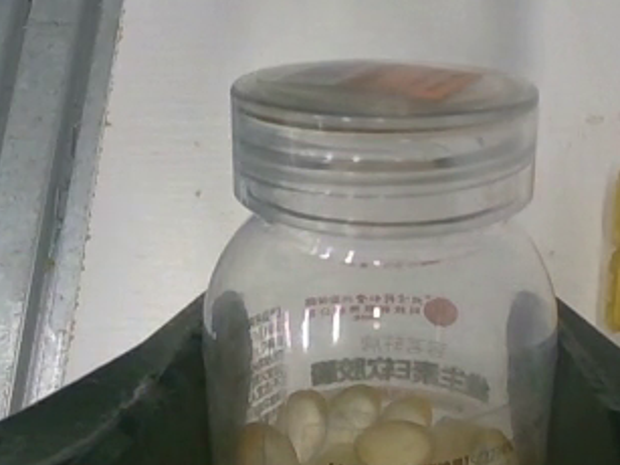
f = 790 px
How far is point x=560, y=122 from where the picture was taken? 0.288 metres
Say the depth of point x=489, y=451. 0.099 metres
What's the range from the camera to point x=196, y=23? 0.319 metres
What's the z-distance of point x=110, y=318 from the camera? 0.293 metres
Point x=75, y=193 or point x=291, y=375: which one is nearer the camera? Point x=291, y=375
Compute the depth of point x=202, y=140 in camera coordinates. 0.305 metres
